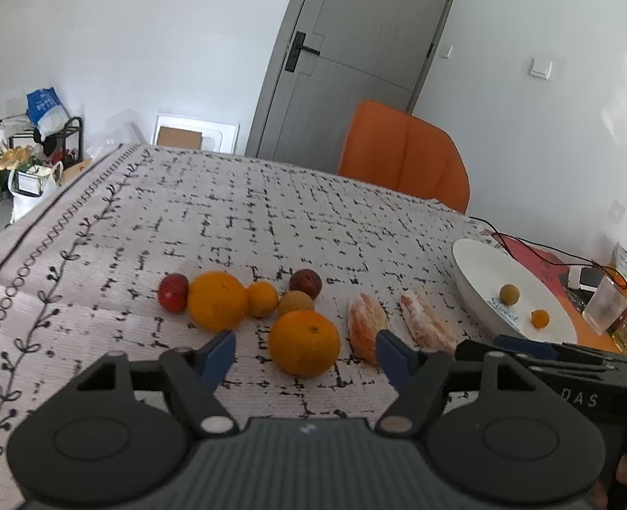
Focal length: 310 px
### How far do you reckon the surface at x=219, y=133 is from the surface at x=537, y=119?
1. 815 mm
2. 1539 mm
2

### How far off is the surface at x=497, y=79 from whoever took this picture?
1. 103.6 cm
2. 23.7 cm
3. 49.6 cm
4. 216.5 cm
1

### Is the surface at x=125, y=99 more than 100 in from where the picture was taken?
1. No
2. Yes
1

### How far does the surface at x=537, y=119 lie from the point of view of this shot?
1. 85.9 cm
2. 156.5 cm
1

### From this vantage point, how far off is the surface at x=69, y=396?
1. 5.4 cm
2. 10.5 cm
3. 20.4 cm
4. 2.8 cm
1

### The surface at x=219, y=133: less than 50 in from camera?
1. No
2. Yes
1

